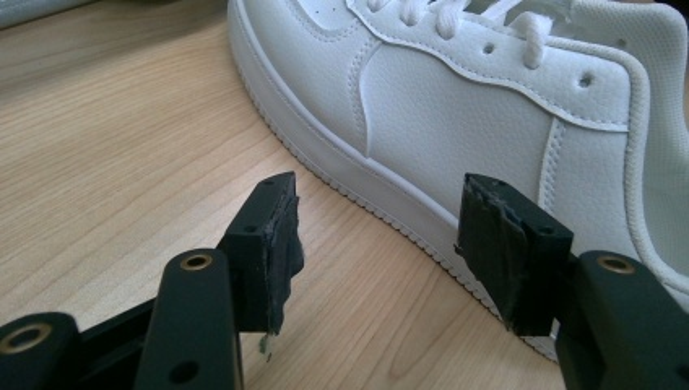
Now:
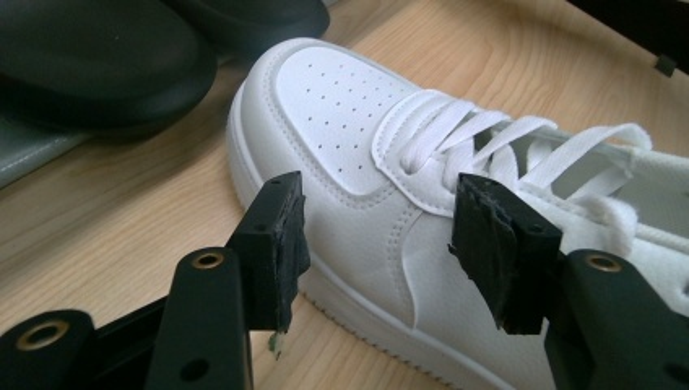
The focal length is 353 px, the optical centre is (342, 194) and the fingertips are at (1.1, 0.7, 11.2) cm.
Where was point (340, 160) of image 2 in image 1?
[318, 4]
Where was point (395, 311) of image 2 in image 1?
[352, 137]
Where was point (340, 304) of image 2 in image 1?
[309, 140]
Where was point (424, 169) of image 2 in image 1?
[387, 7]
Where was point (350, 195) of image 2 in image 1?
[322, 31]
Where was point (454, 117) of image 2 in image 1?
out of view
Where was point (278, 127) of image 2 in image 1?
out of view
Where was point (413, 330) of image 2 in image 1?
[367, 159]
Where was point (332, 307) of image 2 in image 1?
[303, 146]
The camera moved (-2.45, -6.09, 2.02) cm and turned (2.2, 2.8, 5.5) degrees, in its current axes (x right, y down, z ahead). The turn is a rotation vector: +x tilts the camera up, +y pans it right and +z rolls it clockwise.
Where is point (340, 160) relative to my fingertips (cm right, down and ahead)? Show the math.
Same point in image 1: (318, 4)
Lens distortion: small
Corrected for the turn = (318, 4) rotated by (-2.2, -2.8, -5.5) degrees = (284, 24)
Disparity in y = 24 - 160 = -136 px
Pixels from centre = 24 - 194 = -170 px
Depth = (focal length * move down - pixels from centre * move ahead) / disparity = (353 * (-6.09) - (-170) * 2.02) / (-136) = (-2149.77 - (-343.4)) / (-136) = -1806.37 / (-136) = 13.3 cm
Right of the camera = (x - centre x) * depth / focal length = (340 - 342) * 13.3 / 353 = -0.1 cm
Down from the camera = (y - centre y) * depth / focal length = (160 - 194) * 13.3 / 353 = -1.3 cm
Offset = (right, down, depth) - fingertips = (-0.1, -1.3, 13.3) - (1.1, 0.7, 11.2) = (-1.2, -2.0, 2.1) cm
Would the fingertips close on that exact spot? no
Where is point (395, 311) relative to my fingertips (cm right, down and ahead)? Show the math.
Same point in image 1: (352, 137)
Lens distortion: small
Corrected for the turn = (352, 137) rotated by (-2.2, -2.8, -5.5) degrees = (330, 151)
Disparity in y = 151 - 311 = -160 px
Pixels from centre = 151 - 194 = -43 px
Depth = (focal length * move down - pixels from centre * move ahead) / disparity = (353 * (-6.09) - (-43) * 2.02) / (-160) = (-2149.77 - (-86.86)) / (-160) = -2062.91 / (-160) = 12.9 cm
Right of the camera = (x - centre x) * depth / focal length = (395 - 342) * 12.9 / 353 = 1.9 cm
Down from the camera = (y - centre y) * depth / focal length = (311 - 194) * 12.9 / 353 = 4.3 cm
Offset = (right, down, depth) - fingertips = (1.9, 4.3, 12.9) - (1.1, 0.7, 11.2) = (0.8, 3.6, 1.7) cm
Would the fingertips close on that exact spot? no
